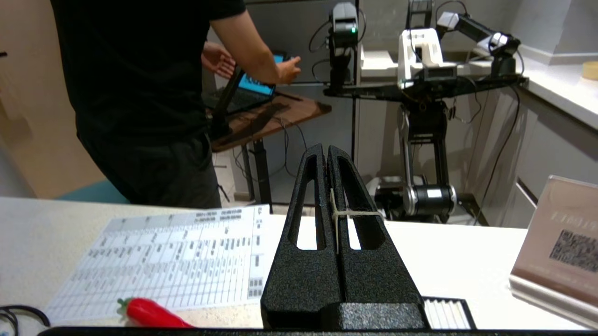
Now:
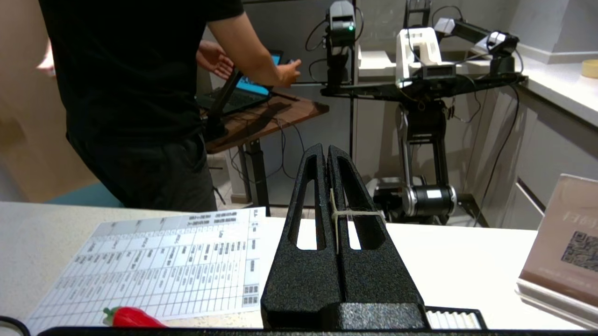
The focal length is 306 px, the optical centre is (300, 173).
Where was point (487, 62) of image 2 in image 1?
[489, 63]
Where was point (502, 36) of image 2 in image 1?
[504, 38]
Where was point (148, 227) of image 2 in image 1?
[157, 223]
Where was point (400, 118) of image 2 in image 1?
[402, 118]
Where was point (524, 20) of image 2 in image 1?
[526, 22]
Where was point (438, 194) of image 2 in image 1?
[438, 193]
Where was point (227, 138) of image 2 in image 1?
[231, 137]
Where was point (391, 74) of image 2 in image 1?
[393, 75]
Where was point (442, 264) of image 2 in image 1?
[438, 260]
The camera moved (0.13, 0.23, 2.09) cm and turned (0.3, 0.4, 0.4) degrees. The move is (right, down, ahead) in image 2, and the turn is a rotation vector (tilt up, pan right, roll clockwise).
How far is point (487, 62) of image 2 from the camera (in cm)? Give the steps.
In image 1: (489, 63)
Lens distortion: small
Without the rotation = (489, 63) rotated by (-0.3, -0.4, -0.4) degrees = (485, 64)
Parallax in x = 485 − 487 = -2 px, too small to triangulate
Estimated depth ≈ 130.9 cm
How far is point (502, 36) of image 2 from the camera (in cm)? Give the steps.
In image 1: (504, 38)
Lens distortion: small
Without the rotation = (504, 38) rotated by (-0.3, -0.4, -0.4) degrees = (500, 39)
Parallax in y = 39 − 36 = 3 px, too small to triangulate
Estimated depth ≈ 116.5 cm
